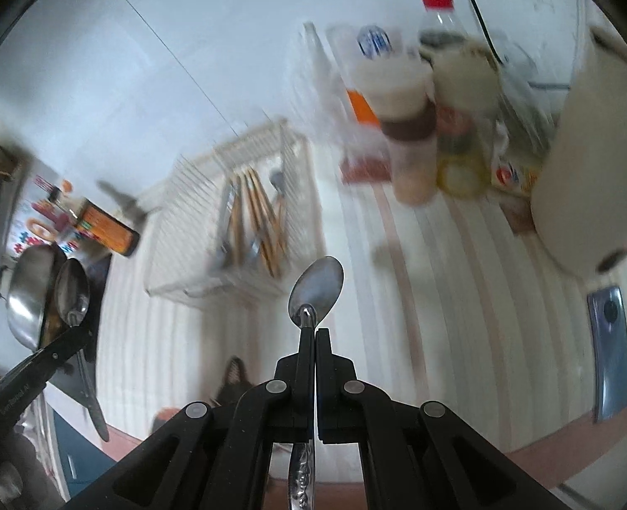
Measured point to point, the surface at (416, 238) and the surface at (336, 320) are 5.1 inches apart.
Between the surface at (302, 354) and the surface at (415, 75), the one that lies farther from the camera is the surface at (415, 75).
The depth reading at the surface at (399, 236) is 11.2 inches.
